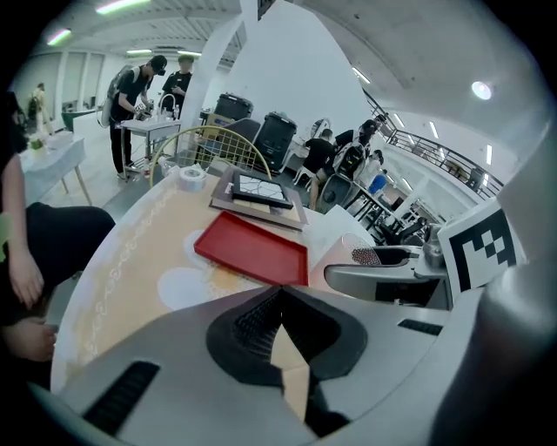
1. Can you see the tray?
Yes
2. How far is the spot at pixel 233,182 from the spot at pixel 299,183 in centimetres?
~262.4 cm
